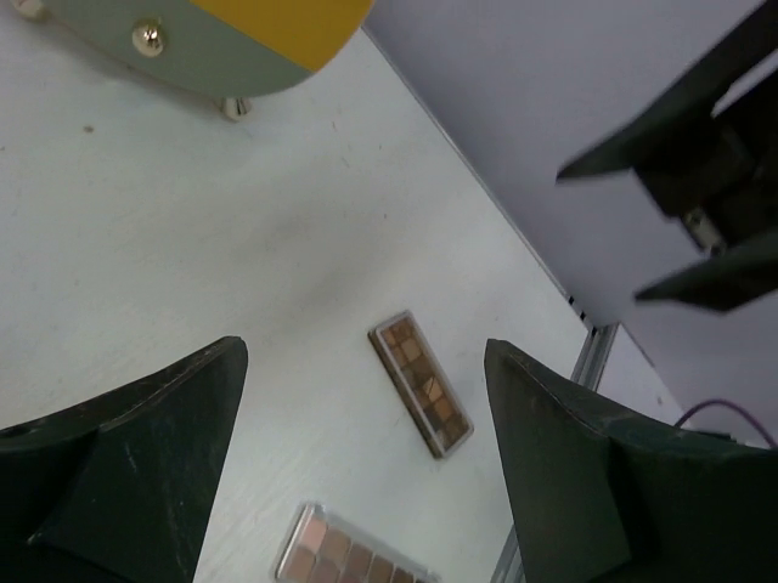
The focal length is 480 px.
the multicolour palette at column 417, row 375 camera distance: 435 millimetres.
the multicolour palette at column 417, row 375 lateral side: Right.
